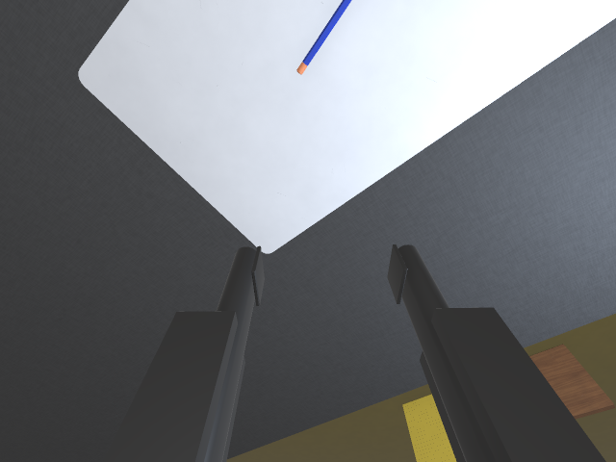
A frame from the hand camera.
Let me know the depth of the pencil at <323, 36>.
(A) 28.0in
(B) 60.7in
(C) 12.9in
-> C
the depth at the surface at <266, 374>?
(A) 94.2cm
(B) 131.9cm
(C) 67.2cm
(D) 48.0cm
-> C
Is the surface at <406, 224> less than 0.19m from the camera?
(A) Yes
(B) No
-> B
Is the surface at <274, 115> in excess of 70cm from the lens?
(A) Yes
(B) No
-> B
